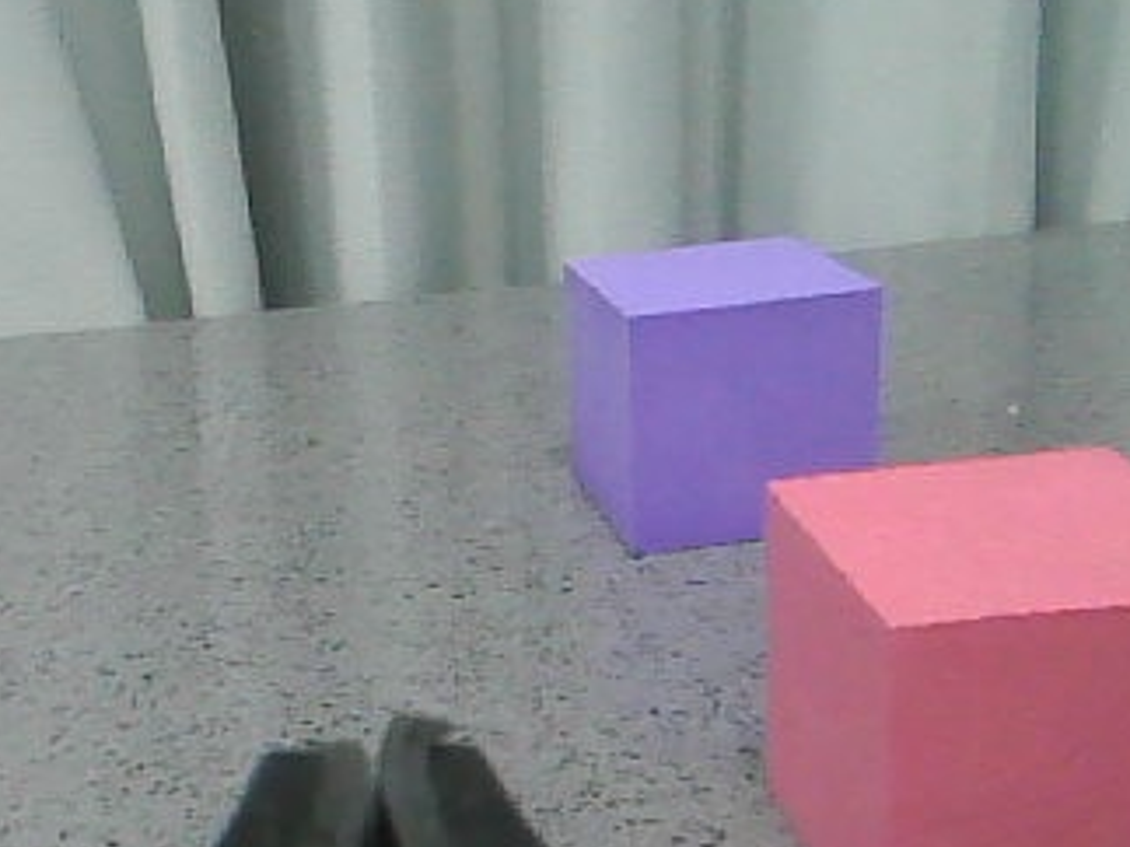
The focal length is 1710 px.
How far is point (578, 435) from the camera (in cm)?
45.4
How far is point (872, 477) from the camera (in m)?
0.287
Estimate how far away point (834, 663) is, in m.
0.263
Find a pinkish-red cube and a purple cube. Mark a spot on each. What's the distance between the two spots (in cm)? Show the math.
Pinkish-red cube: pixel (1037, 663), depth: about 23.8 cm
Purple cube: pixel (725, 362), depth: about 39.6 cm
Offset in the image plane: about 5.2 cm
Depth offset = 39.6 - 23.8 = 15.8 cm
Total distance = sqrt(offset in the image plane^2 + depth offset^2) = sqrt(5.2^2 + 15.8^2) = 16.6 cm
